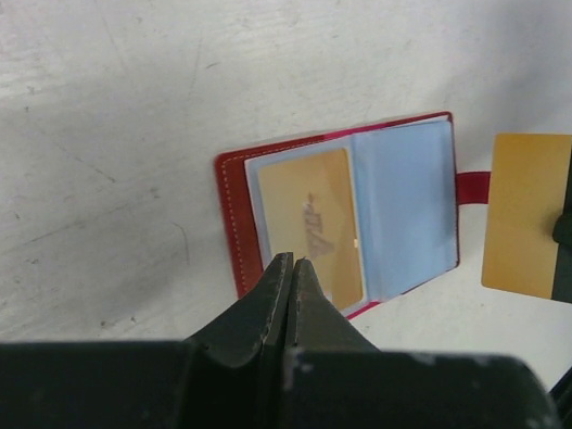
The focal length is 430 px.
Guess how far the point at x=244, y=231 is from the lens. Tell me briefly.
From where the picture was taken, the point at x=244, y=231 is about 19.7 cm away.
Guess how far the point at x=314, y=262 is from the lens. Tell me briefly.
From where the picture was taken, the point at x=314, y=262 is about 21.3 cm away.
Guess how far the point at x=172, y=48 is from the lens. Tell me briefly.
From where the picture was taken, the point at x=172, y=48 is about 17.4 cm away.
